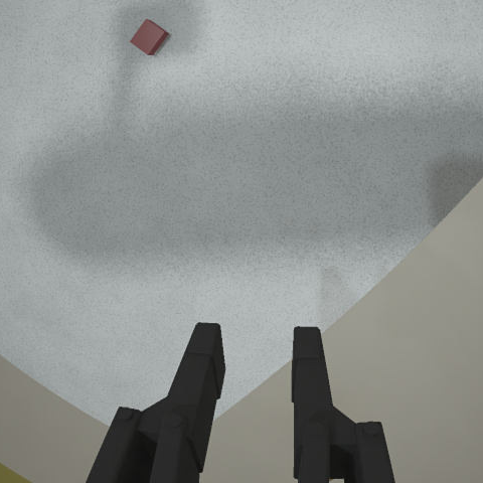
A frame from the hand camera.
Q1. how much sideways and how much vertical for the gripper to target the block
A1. 3.6 inches to the left, then 5.0 inches up.

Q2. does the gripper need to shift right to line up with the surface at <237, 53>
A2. No.

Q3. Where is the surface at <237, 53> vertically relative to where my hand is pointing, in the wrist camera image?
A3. 4.3 inches up.

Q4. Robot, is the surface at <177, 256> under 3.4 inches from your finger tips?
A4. No.

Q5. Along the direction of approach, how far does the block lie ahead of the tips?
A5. 6.4 inches.

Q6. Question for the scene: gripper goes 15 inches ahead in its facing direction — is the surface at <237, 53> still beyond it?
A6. No.

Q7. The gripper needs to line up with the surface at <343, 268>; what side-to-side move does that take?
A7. 2.4 inches to the right.

